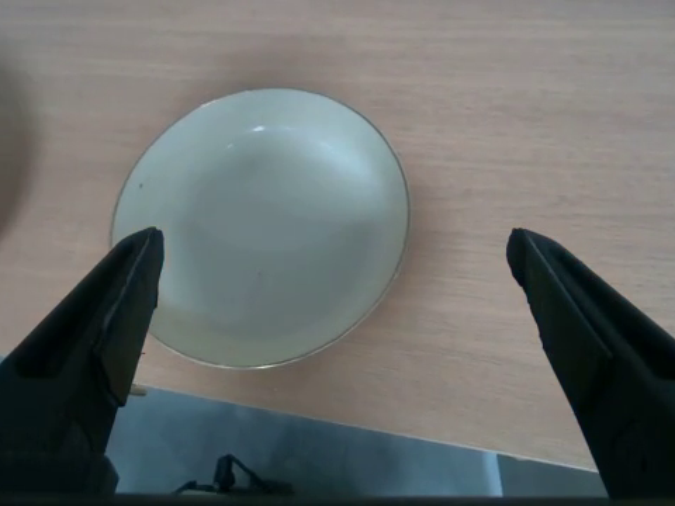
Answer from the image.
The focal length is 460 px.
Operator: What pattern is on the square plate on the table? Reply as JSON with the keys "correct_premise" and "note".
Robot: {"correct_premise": false, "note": "The plate is round, not square, and it is plain with a thin darker rim."}
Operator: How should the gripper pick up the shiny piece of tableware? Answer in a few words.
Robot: Gently, by its rim
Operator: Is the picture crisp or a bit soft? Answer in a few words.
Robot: A bit soft
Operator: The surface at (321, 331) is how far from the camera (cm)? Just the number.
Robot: 20.1
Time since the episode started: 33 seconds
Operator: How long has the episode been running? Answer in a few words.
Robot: 33 seconds
